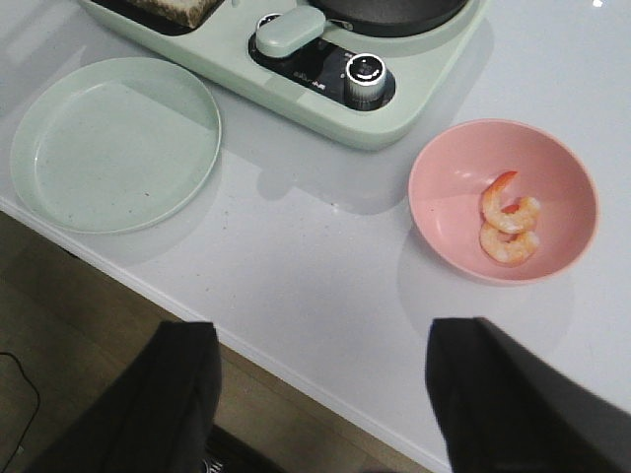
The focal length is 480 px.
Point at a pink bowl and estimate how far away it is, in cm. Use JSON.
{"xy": [463, 160], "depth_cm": 39.6}
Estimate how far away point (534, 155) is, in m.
0.384
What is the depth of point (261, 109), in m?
0.465
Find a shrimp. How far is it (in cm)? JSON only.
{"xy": [514, 251], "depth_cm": 37.8}
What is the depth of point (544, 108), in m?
0.455
